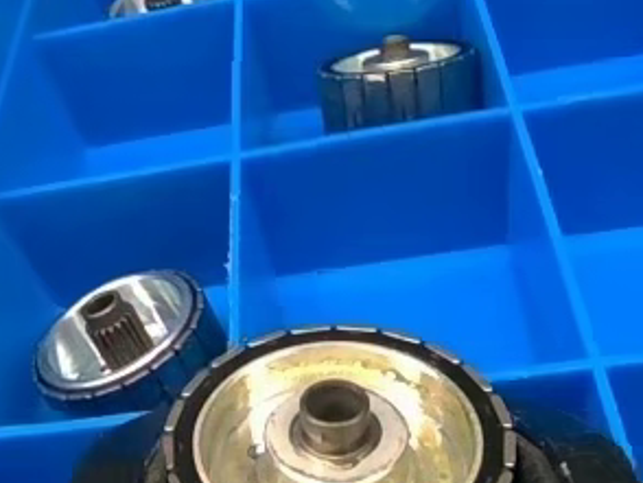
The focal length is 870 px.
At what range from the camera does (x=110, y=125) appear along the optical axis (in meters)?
0.211

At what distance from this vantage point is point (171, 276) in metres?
0.177

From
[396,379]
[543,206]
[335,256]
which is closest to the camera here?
[396,379]

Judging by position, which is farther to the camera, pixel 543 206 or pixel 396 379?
pixel 543 206

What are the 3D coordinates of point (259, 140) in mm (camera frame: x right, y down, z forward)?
(-14, -21, 186)

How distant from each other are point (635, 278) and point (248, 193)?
0.078 meters

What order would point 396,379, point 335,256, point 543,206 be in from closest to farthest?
1. point 396,379
2. point 543,206
3. point 335,256

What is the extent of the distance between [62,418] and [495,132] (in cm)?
9.6

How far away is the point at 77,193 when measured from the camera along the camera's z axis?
0.158 metres

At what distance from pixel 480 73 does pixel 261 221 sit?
57 millimetres

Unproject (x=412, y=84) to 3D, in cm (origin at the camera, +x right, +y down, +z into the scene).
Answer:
(1.8, -3.2, 18.5)

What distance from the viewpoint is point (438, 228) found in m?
0.178

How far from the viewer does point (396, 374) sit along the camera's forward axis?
9.6 centimetres

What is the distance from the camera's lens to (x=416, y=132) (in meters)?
0.162

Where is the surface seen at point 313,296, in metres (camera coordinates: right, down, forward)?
(-0.002, 0.012, 0.181)

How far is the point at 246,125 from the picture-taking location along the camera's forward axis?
0.177 m

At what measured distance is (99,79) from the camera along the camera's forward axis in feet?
0.662

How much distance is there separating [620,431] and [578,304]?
0.024 metres

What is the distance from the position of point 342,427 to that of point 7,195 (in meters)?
0.096

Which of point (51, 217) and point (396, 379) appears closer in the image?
point (396, 379)

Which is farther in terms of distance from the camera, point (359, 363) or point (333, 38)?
point (333, 38)

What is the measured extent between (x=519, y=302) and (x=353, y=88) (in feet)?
0.185

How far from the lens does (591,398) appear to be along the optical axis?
125mm
